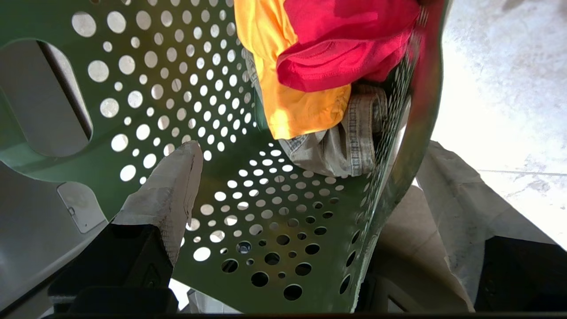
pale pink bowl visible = no
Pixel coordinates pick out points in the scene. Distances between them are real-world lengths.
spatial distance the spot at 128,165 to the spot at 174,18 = 173 mm
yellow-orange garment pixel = 266,66
